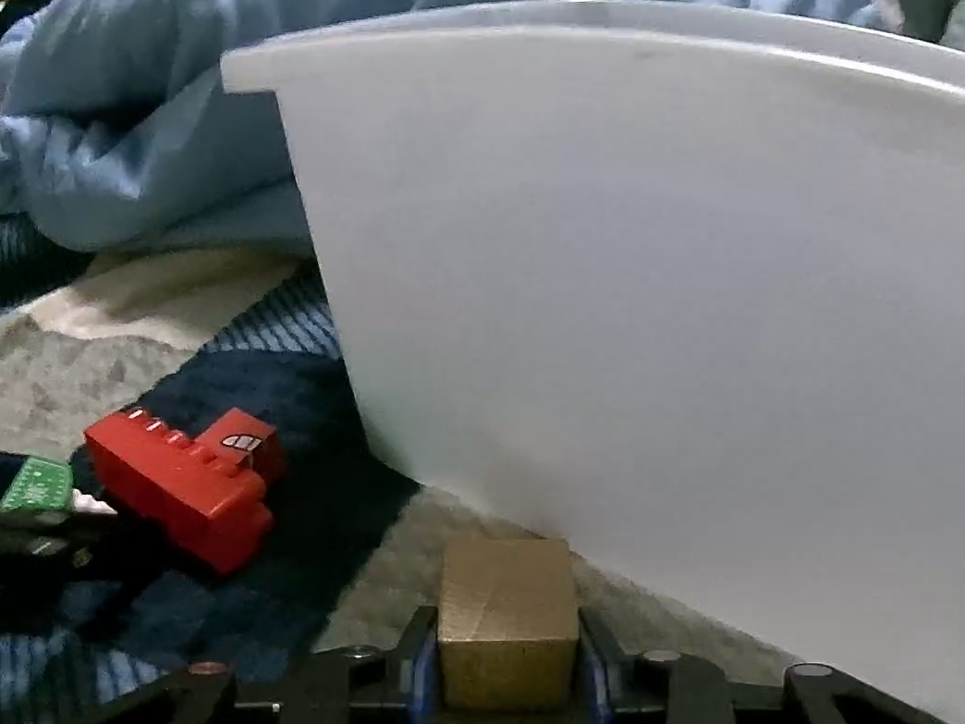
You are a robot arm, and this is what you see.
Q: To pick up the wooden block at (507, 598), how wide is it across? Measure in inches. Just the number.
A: 1.0
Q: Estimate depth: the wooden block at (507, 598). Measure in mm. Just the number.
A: 131
